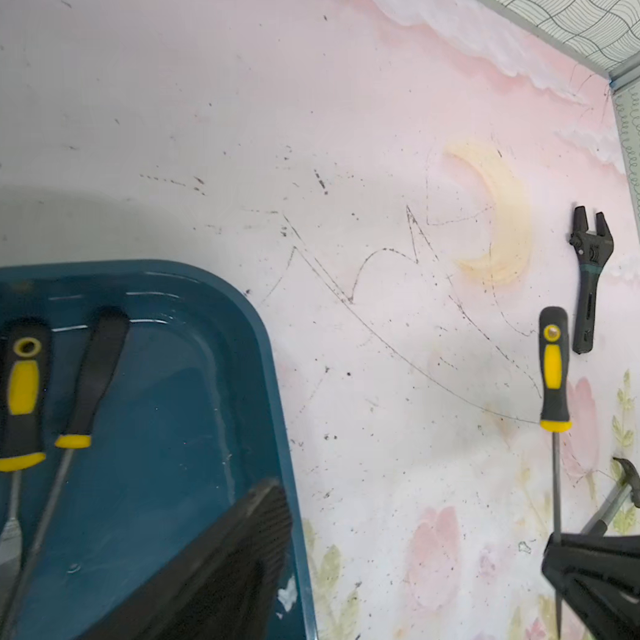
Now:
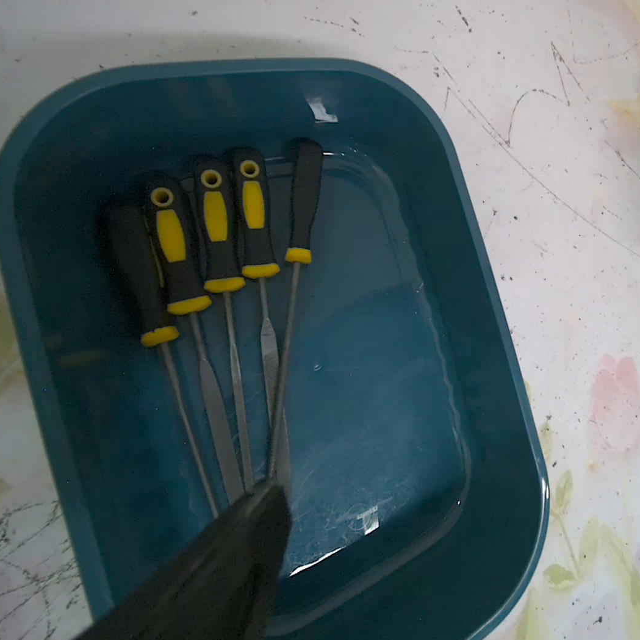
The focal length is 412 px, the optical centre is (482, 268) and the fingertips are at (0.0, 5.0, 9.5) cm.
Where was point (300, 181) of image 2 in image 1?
[92, 358]
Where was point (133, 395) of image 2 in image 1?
out of view
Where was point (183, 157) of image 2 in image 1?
out of view
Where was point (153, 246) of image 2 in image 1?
out of view
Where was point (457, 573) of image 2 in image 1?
out of view
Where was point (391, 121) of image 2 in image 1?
[209, 308]
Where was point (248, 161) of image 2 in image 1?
[27, 338]
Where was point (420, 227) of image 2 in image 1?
[235, 396]
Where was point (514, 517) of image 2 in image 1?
out of view
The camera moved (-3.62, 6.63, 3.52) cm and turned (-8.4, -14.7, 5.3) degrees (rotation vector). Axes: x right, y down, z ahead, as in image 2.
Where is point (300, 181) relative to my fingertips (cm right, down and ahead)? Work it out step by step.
Match in image 1: (92, 358)
Lens distortion: small, but non-square pixels can throw off triangulation
Estimated depth ≈ 21.5 cm
Right of the camera ≈ -9.5 cm
Down from the camera ≈ -4.3 cm
Offset = (right, down, depth) - fingertips = (-9.5, -4.3, 21.5) - (0.0, 5.0, 9.5) = (-9.5, -9.3, 12.0) cm
Between the fingers? no
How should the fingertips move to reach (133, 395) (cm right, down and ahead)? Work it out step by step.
Match in image 1: out of view, so can't triangulate
Estimated depth ≈ 18.1 cm
Right of the camera ≈ -15.3 cm
Down from the camera ≈ 5.3 cm
Offset = (right, down, depth) - fingertips = (-15.3, 5.3, 18.1) - (0.0, 5.0, 9.5) = (-15.3, 0.3, 8.6) cm
Between the fingers? no
